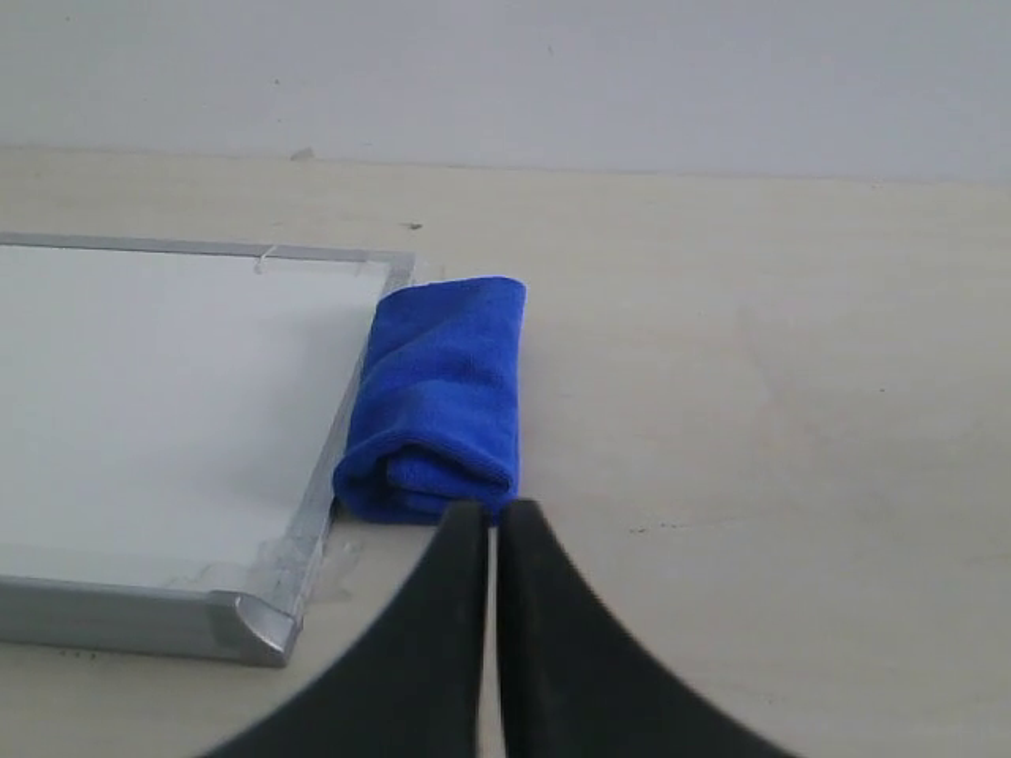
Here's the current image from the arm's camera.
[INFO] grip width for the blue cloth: 7.8 cm
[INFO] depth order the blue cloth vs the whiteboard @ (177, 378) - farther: The whiteboard
